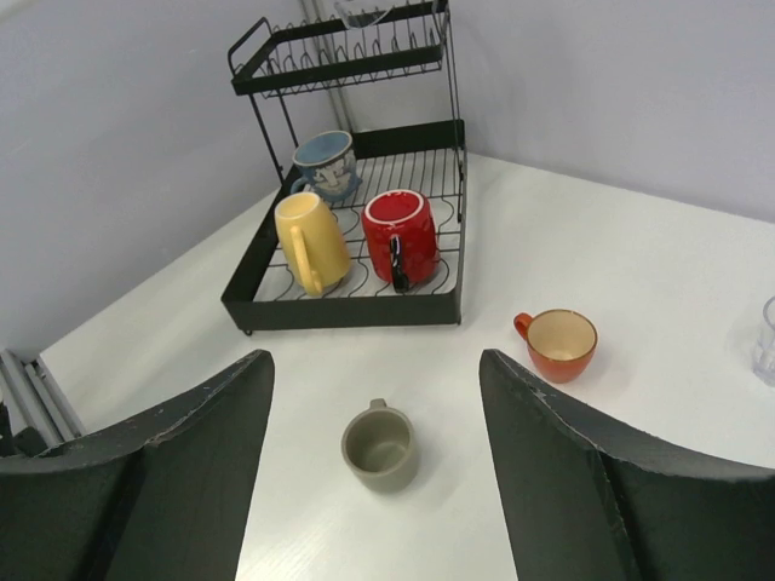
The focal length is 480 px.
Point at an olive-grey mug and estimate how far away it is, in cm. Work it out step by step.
Location: (380, 453)
Opposite edges: (353, 418), (412, 477)
Apparent size = √((412 - 353)² + (477 - 418)²) = 83 px
Real size ≈ 7.4 cm
Distance from the camera = focal length × real size / apparent size = 480 × 7.4 / 83 = 42.8 cm
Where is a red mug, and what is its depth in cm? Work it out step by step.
Location: (400, 229)
Opposite edges: (390, 192), (411, 284)
Apparent size = √((411 - 390)² + (284 - 192)²) = 94 px
Real size ≈ 11.4 cm
Distance from the camera = focal length × real size / apparent size = 480 × 11.4 / 94 = 58.2 cm
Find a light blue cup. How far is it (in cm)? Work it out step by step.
Location: (323, 160)
Opposite edges: (297, 166), (355, 166)
Apparent size = 355 - 297 = 58 px
Real size ≈ 8.6 cm
Distance from the camera = focal length × real size / apparent size = 480 × 8.6 / 58 = 71.2 cm
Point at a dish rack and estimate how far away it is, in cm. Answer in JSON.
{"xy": [321, 55], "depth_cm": 90.6}
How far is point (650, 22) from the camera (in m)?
0.53
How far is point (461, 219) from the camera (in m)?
0.60
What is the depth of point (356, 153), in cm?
84.2
